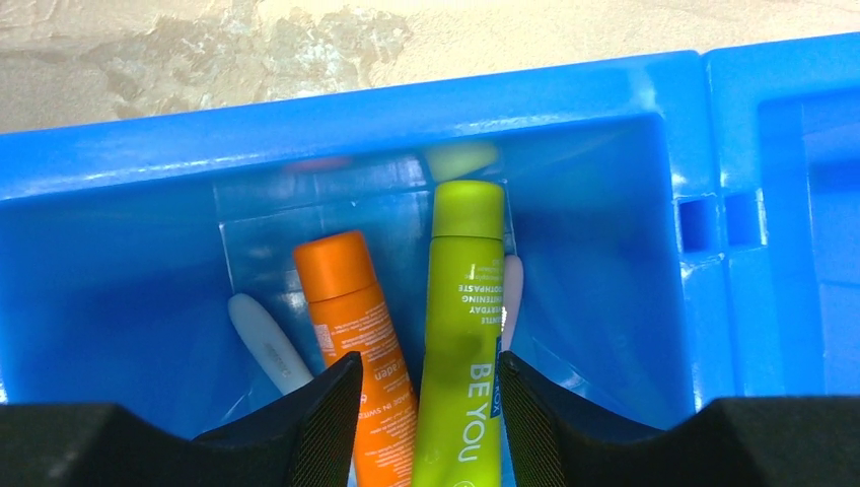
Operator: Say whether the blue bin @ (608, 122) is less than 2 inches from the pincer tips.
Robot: No
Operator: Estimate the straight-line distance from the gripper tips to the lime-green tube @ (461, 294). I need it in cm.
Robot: About 3.0 centimetres
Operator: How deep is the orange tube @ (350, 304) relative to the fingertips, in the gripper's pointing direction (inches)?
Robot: About 1.0 inches
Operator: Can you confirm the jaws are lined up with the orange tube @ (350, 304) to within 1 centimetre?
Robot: No
